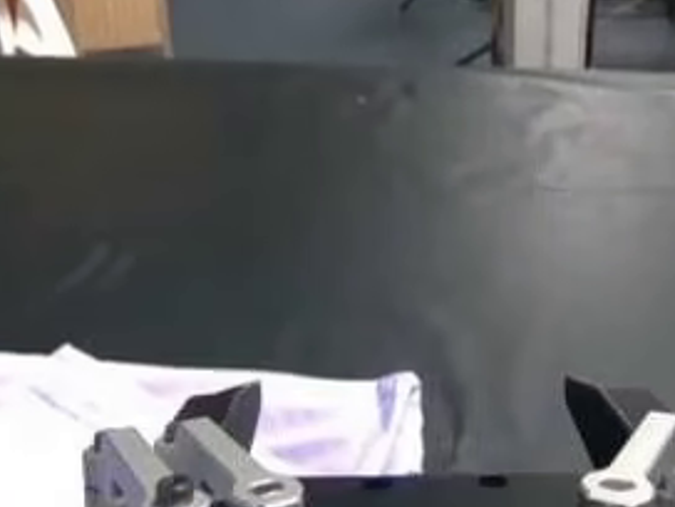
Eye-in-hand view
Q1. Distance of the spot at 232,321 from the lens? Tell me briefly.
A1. In camera coordinates, the spot at 232,321 has a depth of 36.2 centimeters.

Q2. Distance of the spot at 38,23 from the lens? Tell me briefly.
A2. In camera coordinates, the spot at 38,23 has a depth of 127.5 centimeters.

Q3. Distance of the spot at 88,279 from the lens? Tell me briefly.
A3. In camera coordinates, the spot at 88,279 has a depth of 39.6 centimeters.

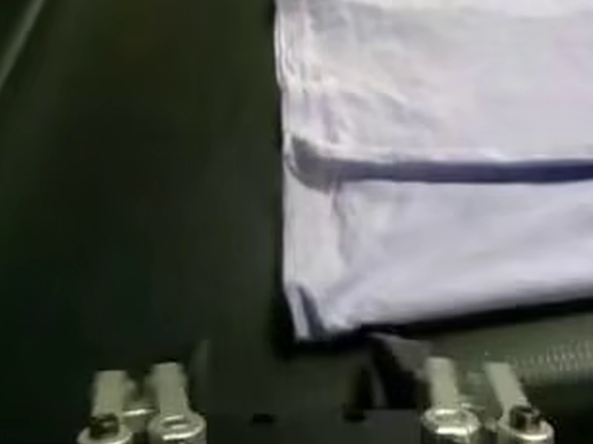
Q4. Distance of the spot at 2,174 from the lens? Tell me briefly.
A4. In camera coordinates, the spot at 2,174 has a depth of 36.9 centimeters.

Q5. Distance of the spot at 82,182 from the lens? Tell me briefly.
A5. In camera coordinates, the spot at 82,182 has a depth of 35.3 centimeters.

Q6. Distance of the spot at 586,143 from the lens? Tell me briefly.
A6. In camera coordinates, the spot at 586,143 has a depth of 30.3 centimeters.

